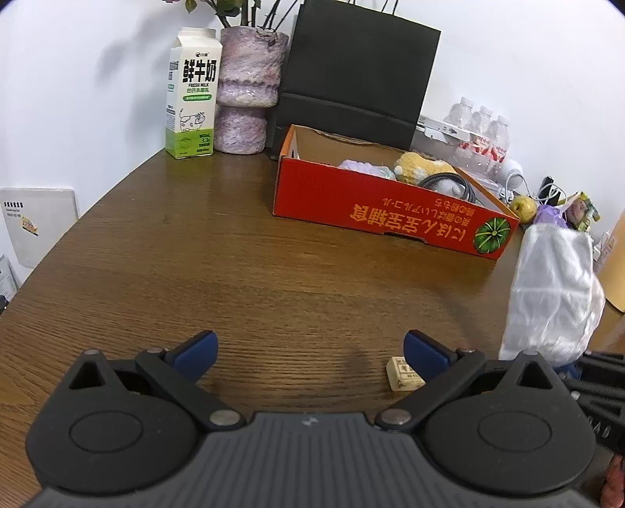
Can the camera see the black paper bag right now? Return JSON.
=> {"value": true}
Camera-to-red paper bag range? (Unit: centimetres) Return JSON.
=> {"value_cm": null}
Check whether the point at (507, 159) lies at a greater depth than the milk carton. Return JSON.
=> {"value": true}
Find the distance between the purple vase and the camera. (Unit: centimetres) Return JSON.
=> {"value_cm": 41.8}
